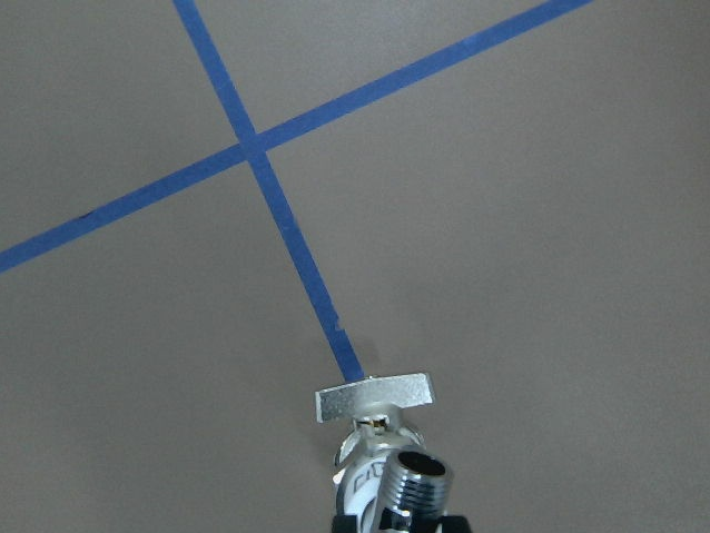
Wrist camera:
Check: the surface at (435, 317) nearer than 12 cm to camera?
No.
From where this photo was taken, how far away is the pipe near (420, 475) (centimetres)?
13
